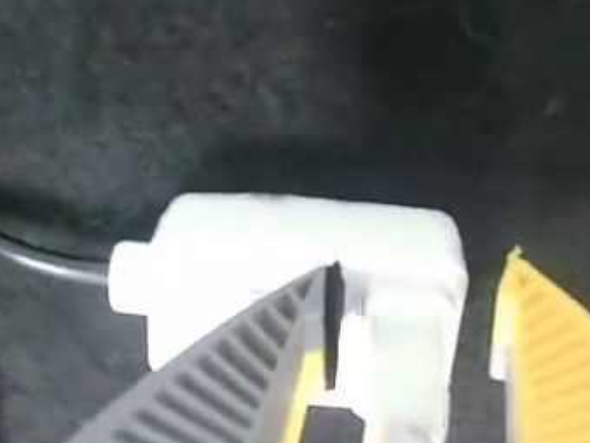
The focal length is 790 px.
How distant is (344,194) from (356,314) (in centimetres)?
1.9

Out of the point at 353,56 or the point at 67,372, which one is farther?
the point at 67,372

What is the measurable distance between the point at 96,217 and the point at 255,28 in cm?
4.0

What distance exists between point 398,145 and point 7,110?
0.057 m

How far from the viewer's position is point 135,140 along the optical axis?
0.120 metres

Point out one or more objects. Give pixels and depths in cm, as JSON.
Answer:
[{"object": "white plastic plug", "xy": [269, 246], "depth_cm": 12.7}]

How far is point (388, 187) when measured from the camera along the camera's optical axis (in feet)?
0.402

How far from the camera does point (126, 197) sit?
0.413 ft

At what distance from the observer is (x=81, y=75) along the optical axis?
0.115 metres

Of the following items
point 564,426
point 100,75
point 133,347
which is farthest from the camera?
point 133,347

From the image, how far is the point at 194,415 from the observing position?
0.097 metres

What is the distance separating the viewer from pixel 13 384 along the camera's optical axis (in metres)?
0.145

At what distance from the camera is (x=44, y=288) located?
0.134 m

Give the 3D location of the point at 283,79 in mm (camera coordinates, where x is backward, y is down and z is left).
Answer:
(-113, -20, 2)

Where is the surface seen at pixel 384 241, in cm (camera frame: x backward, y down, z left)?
(-12.6, 0.3, -1.4)

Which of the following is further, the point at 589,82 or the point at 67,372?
the point at 67,372

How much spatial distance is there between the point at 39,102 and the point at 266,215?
0.037m

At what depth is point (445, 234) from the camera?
126mm
